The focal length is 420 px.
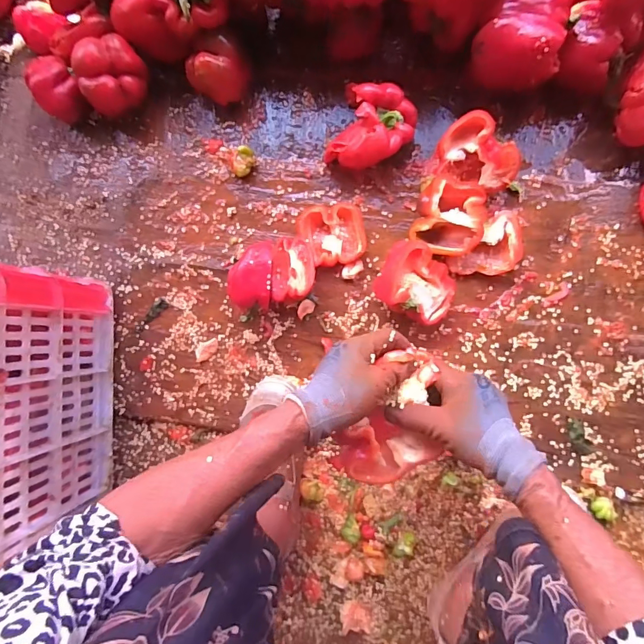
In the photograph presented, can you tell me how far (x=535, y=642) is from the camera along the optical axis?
256mm

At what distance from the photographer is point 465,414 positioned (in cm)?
37.8

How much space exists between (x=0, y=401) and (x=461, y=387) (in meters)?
0.459

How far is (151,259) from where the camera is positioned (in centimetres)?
60.9

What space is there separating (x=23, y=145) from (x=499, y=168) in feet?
2.342

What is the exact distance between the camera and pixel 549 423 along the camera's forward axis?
1.758ft

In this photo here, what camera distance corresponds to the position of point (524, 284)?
1.809 feet

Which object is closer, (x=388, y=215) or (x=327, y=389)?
(x=327, y=389)

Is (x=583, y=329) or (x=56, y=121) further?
(x=56, y=121)

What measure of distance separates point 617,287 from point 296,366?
1.413 feet

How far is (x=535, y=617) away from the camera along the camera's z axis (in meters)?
0.272

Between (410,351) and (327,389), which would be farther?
(410,351)

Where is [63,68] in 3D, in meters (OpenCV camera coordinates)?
(-0.385, -0.378, 0.624)

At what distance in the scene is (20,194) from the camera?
647 mm

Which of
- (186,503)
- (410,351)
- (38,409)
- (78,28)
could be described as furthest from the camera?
(78,28)

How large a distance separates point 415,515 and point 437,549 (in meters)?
0.055

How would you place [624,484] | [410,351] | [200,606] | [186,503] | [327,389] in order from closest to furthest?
1. [200,606]
2. [186,503]
3. [327,389]
4. [410,351]
5. [624,484]

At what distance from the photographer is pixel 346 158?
0.535 metres

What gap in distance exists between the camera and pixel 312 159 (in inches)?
23.32

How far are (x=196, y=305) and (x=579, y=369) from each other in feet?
1.710

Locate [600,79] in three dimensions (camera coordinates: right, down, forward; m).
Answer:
(0.337, -0.294, 0.508)

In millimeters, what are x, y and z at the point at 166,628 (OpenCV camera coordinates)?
(-77, 152, 208)

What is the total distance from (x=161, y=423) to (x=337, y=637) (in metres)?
0.378
